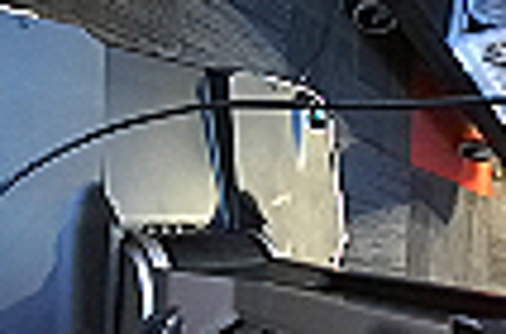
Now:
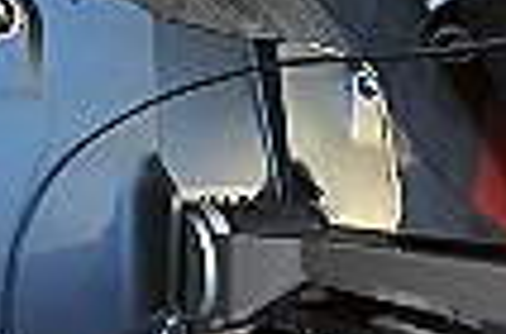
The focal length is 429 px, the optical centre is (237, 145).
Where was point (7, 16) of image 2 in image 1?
out of view
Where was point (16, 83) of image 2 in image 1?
out of view
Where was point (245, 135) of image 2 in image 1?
[194, 164]
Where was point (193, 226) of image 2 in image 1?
[131, 258]
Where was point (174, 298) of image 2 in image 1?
[111, 332]
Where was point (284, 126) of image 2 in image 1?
[231, 154]
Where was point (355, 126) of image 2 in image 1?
[303, 155]
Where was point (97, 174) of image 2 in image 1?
[36, 203]
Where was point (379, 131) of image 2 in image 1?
[327, 159]
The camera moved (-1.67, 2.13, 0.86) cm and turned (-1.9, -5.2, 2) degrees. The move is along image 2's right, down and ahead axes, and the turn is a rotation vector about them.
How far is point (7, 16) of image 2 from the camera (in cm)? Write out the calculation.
In image 1: out of view, so can't triangulate
Depth by eye ≈ 42.3 cm
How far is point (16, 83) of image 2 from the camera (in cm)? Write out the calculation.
In image 1: out of view, so can't triangulate
Depth by eye ≈ 42.4 cm
